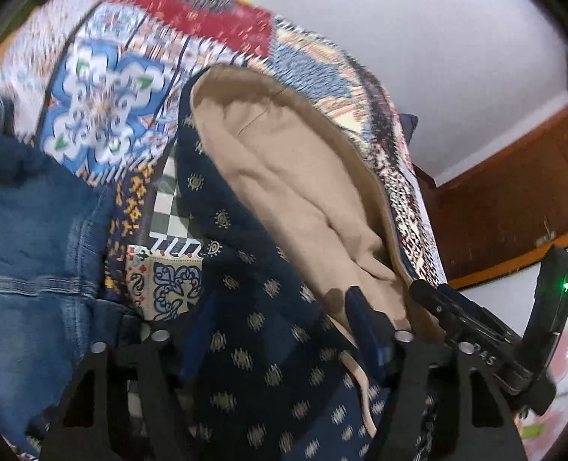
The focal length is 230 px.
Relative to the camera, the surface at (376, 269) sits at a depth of 18 cm.
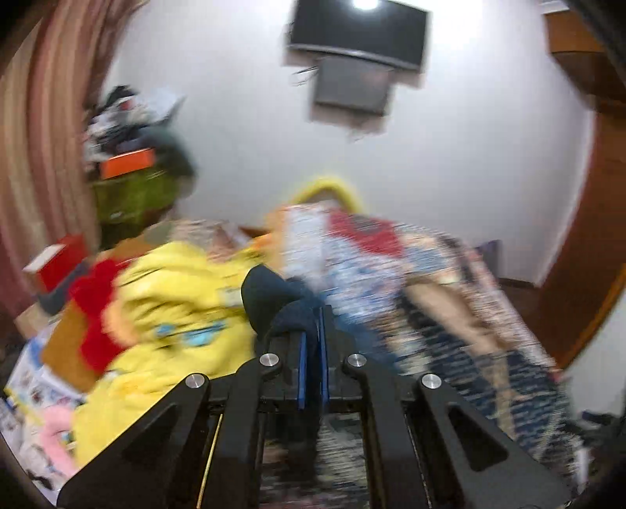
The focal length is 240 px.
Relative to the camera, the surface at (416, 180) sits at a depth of 129 cm.
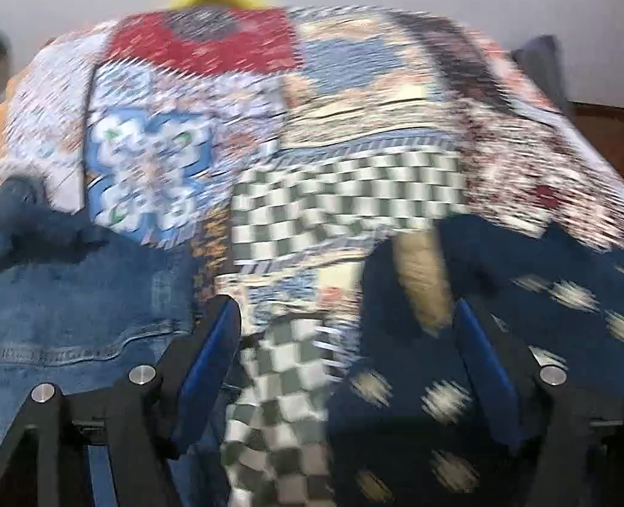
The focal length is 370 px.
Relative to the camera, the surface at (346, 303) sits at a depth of 21 cm.
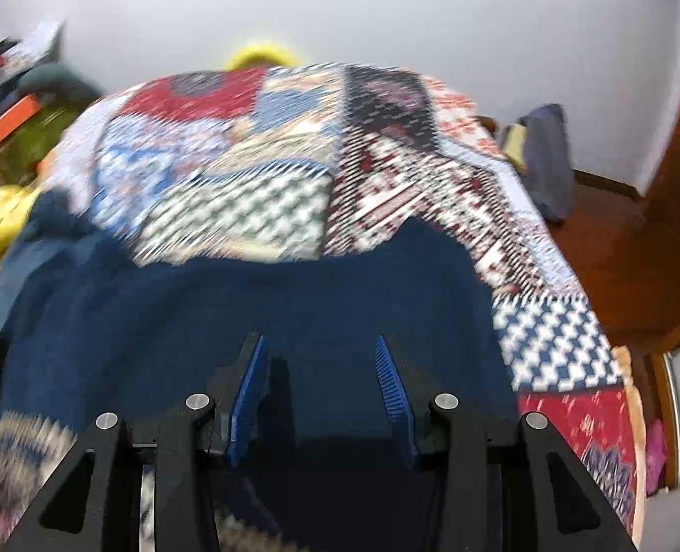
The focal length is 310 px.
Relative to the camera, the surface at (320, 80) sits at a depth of 46 cm.
